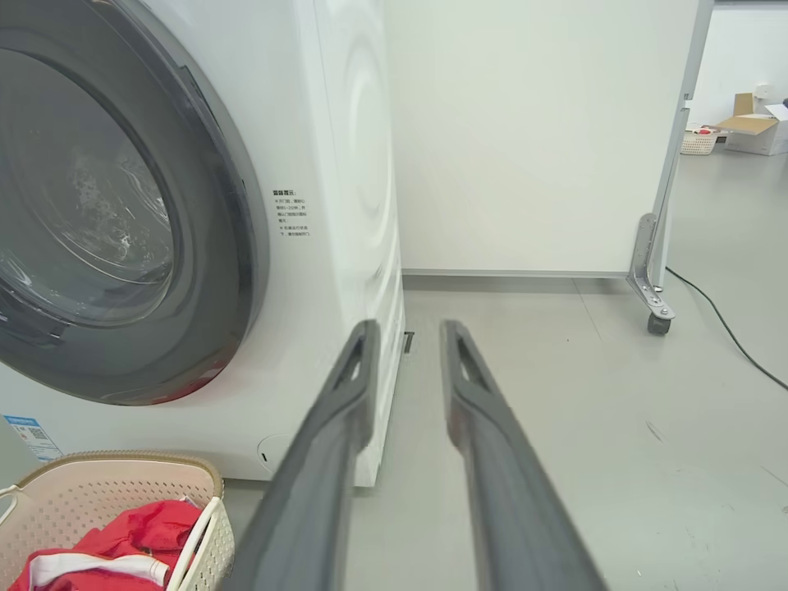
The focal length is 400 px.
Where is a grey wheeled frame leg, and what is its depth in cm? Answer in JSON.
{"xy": [658, 325], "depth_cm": 93.5}
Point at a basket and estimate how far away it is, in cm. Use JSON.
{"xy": [85, 487], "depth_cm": 56.9}
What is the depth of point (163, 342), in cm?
44.0
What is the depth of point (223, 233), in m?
0.369
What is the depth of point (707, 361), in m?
0.848
